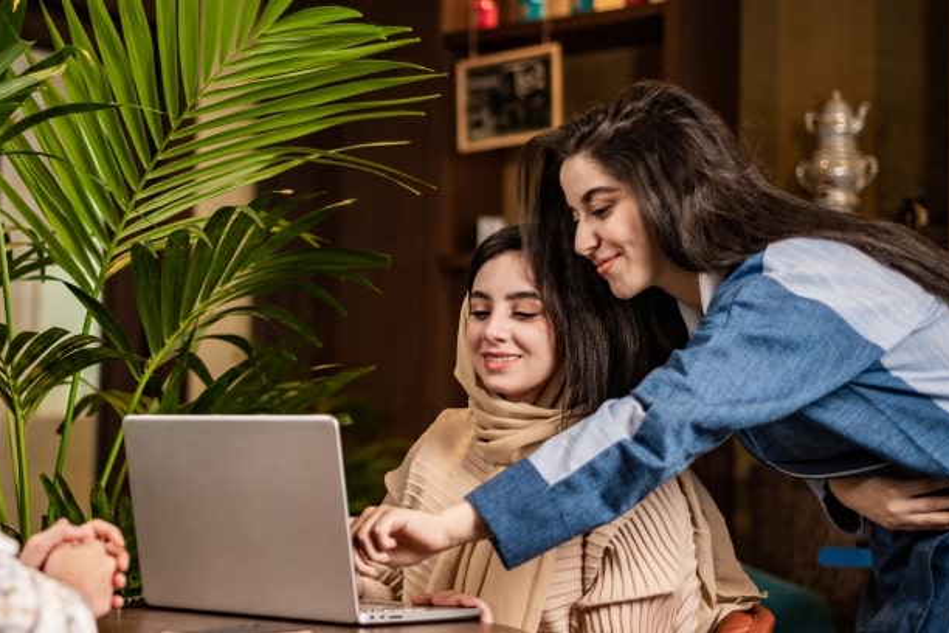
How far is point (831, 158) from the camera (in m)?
3.928
